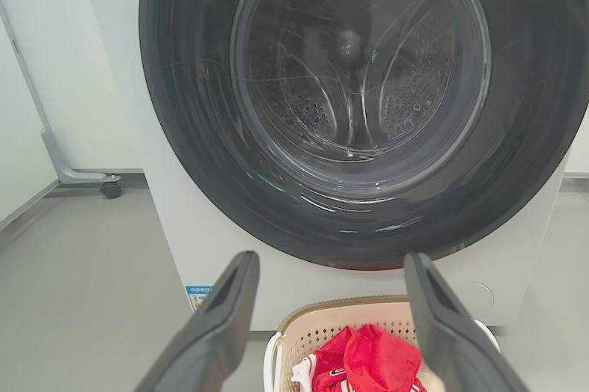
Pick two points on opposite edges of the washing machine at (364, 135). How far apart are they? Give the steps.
True size: about 51.4 cm
Opposite edges: (134, 135), (574, 135)
Size in the image = 574 - 134 = 440 px
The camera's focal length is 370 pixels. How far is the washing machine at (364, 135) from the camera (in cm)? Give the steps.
Depth = focal length * true size / size in the image = 370 * 51.4 / 440 = 43.2 cm
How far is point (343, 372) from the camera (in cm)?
50.1
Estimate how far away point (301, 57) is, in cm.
45.6
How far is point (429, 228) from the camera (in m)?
0.47
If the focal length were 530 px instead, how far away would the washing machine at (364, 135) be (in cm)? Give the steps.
Depth = focal length * true size / size in the image = 530 * 51.4 / 440 = 61.9 cm
